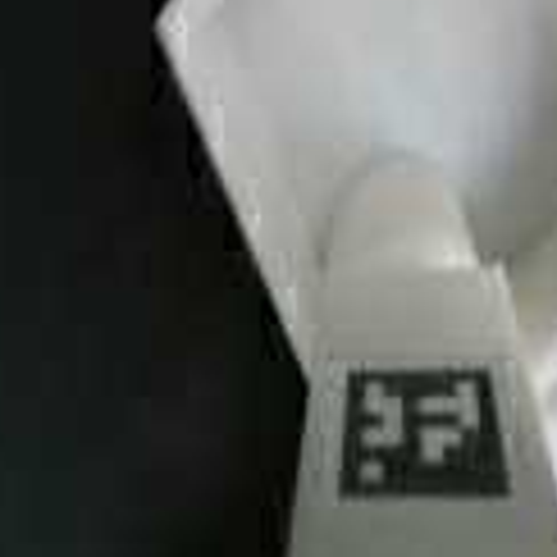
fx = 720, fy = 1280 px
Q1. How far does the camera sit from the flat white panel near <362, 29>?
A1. 5.7 in.

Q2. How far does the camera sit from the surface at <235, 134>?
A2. 5.1 in.

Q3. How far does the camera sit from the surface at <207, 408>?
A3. 6.5 in.

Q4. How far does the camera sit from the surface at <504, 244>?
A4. 6.1 in.

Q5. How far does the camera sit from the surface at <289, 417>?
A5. 6.5 in.

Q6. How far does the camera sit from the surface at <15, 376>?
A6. 6.5 in.

